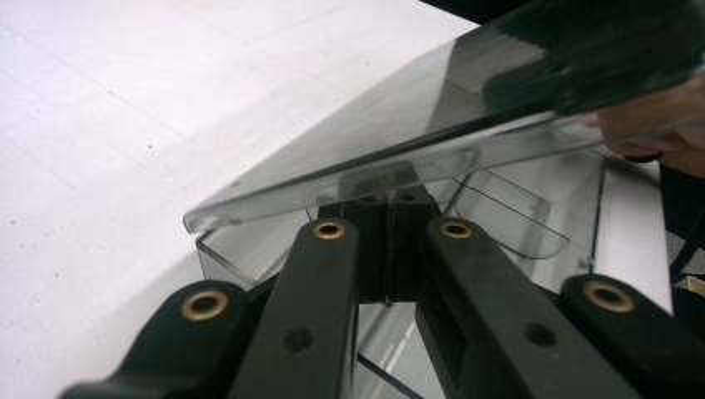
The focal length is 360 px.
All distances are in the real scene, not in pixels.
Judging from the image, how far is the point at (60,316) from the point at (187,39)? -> 23.7 cm.
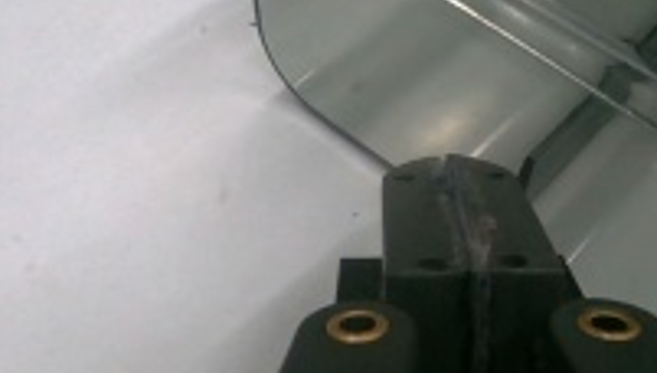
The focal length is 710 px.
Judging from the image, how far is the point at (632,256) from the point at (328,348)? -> 7.5 cm.
